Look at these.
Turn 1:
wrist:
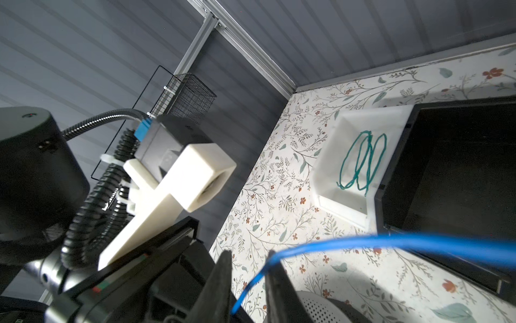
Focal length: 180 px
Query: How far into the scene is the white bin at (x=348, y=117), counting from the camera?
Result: roughly 13.7 in
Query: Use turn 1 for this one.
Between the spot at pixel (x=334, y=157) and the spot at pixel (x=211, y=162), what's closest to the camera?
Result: the spot at pixel (x=211, y=162)
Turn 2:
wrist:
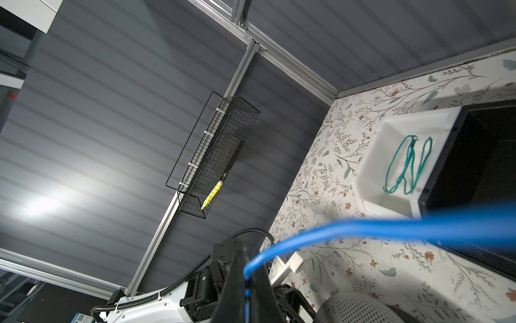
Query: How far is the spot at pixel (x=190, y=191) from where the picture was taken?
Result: roughly 26.7 in
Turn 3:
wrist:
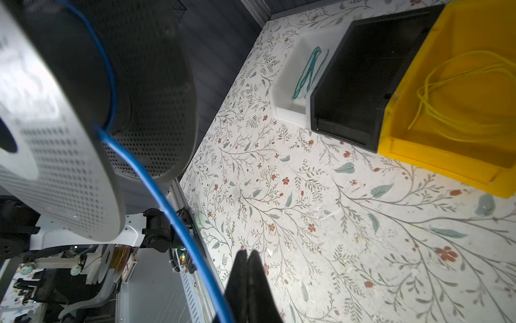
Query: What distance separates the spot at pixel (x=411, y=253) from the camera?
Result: roughly 8.9 in
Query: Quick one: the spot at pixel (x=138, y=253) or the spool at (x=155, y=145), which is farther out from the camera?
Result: the spot at pixel (x=138, y=253)
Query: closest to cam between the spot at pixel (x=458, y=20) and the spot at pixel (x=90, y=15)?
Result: the spot at pixel (x=90, y=15)
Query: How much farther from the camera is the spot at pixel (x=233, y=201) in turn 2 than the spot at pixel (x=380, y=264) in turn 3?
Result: 19.6 in
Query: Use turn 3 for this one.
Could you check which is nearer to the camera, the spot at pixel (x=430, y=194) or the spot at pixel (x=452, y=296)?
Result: the spot at pixel (x=452, y=296)
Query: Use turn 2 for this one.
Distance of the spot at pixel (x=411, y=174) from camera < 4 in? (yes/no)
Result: no
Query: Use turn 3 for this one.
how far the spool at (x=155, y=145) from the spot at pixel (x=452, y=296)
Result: roughly 13.1 in
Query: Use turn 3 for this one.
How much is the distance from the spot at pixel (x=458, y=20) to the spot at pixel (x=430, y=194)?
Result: roughly 8.0 in
